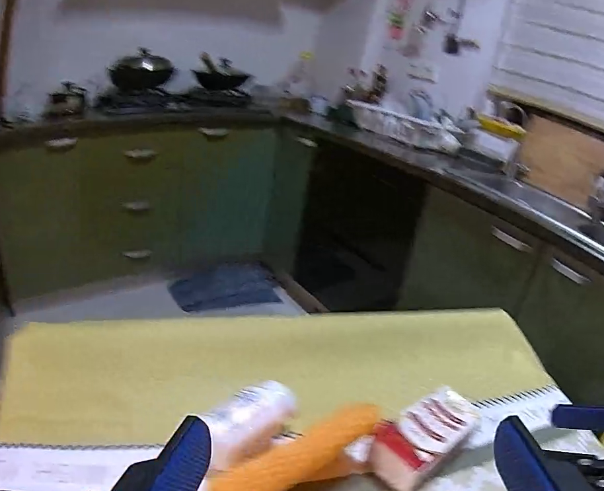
Point x=77, y=393 vs point x=468, y=277: is the first one nearer the camera? Yes or no? -> yes
Which object lies further away from the lens, point x=417, y=133 or point x=410, y=299? -> point x=417, y=133
Compute the depth of point x=400, y=175 in camera coordinates. -> 4.2 feet
am i right that point x=437, y=46 is further from camera than point x=346, y=42
Yes or no? -> no
Let me check the distance from point x=400, y=175 to point x=346, y=42. -> 4.0 feet
How far is it from point x=468, y=277 over to point x=417, y=133? -> 2.2 feet
For the log: distance between point x=437, y=46 and point x=77, y=393? -> 6.4 feet
